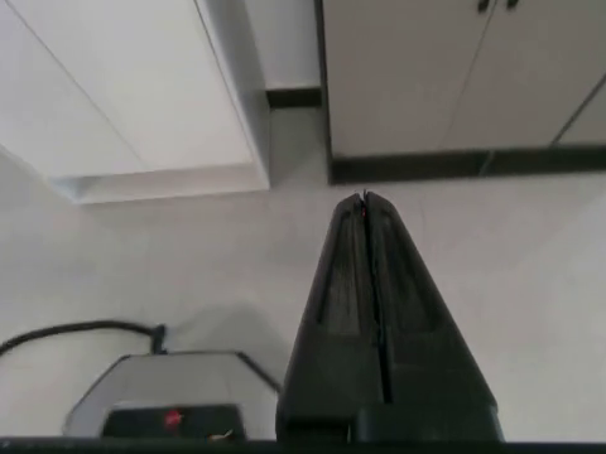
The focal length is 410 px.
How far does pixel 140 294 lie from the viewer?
1130mm

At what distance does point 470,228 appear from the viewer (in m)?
1.074

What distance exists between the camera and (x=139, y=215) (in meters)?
1.216

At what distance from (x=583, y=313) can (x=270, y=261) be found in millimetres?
812

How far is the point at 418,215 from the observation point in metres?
1.102

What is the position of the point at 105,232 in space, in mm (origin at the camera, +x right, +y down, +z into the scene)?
(-556, 16, 1207)

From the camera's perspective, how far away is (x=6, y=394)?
42.81 inches

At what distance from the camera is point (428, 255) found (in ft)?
3.466

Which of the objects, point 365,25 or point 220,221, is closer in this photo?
point 365,25

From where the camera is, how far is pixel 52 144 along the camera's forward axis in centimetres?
97.4

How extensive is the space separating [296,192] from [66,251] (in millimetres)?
664

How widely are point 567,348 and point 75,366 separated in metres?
1.235

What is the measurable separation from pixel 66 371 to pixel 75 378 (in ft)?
0.104

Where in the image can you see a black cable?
[43,333]

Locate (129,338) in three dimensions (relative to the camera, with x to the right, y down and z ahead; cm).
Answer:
(-44.7, 29.0, 109.8)

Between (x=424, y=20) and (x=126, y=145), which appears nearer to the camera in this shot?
(x=424, y=20)

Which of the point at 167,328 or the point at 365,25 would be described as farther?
the point at 167,328

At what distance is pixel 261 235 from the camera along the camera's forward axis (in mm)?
1152
